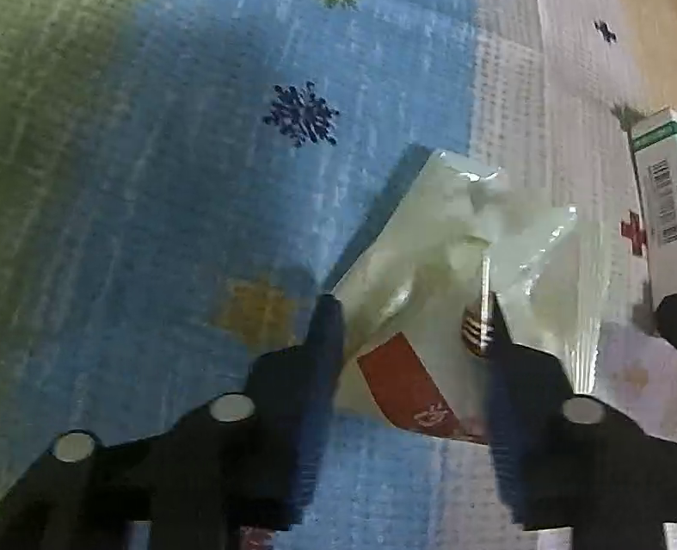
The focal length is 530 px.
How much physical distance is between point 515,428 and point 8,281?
11.2 cm

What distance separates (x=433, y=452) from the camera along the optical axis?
0.452ft

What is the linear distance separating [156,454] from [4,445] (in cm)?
5.3

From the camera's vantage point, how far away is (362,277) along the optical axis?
0.446 feet

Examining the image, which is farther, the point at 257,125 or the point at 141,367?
the point at 257,125

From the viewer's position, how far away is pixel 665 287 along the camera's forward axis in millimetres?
179

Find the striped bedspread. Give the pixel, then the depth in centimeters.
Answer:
(55, 62), 12.3 centimeters

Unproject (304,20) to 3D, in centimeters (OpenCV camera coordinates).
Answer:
(-1.3, -8.3, 15.9)

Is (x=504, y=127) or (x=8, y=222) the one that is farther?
(x=504, y=127)

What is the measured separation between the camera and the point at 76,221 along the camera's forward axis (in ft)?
0.387

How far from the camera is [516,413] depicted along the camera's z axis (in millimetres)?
82

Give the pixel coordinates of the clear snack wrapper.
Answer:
(451, 270)

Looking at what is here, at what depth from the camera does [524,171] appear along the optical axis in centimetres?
17.7

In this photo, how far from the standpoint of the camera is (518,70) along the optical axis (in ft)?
0.626

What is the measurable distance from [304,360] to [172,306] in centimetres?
4.2

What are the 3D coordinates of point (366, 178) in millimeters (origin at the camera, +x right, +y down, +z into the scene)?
(8, -28, 152)

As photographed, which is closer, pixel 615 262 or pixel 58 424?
pixel 58 424

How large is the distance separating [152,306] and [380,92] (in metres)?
0.098

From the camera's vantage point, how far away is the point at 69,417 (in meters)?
0.107
